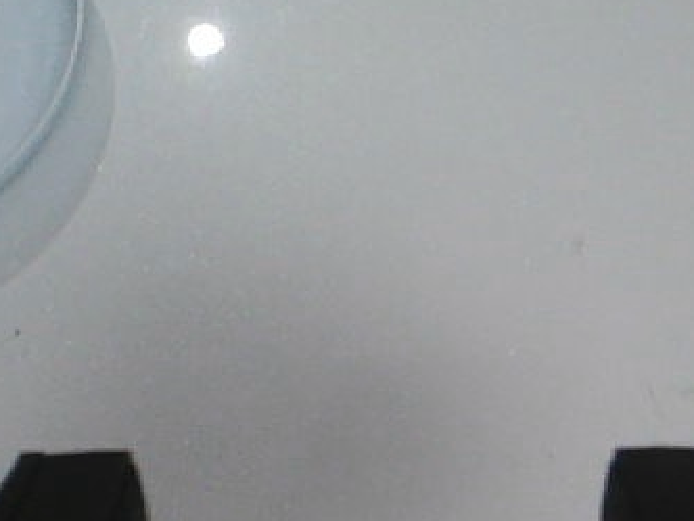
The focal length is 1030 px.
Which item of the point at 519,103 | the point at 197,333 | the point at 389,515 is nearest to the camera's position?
the point at 389,515

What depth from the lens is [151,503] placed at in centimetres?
33.7

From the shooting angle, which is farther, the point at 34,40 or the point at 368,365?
the point at 34,40

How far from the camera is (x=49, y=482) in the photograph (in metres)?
0.10

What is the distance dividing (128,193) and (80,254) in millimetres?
28

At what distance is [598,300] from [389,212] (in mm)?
79

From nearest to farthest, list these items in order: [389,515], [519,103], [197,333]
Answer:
1. [389,515]
2. [197,333]
3. [519,103]

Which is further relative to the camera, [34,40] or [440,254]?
[34,40]

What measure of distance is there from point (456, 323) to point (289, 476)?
0.252 feet

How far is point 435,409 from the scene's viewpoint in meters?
0.34

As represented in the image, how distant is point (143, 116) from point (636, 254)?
186 millimetres

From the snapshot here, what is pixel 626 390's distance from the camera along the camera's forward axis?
0.35 metres

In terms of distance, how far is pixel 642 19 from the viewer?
1.288ft

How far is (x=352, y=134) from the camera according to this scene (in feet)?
1.25

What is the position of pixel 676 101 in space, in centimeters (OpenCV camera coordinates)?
(12.2, -5.9, 38.1)

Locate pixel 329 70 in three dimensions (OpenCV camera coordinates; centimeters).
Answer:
(-0.7, -7.2, 38.9)

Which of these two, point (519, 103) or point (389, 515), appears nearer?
point (389, 515)

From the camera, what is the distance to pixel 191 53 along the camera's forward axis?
1.289ft

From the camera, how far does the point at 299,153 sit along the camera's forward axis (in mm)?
378

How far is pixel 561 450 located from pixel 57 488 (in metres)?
0.26

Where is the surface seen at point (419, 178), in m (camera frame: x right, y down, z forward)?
(0.026, -0.030, 0.373)

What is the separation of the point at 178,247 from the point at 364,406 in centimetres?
8.7

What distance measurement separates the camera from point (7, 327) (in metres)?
0.36
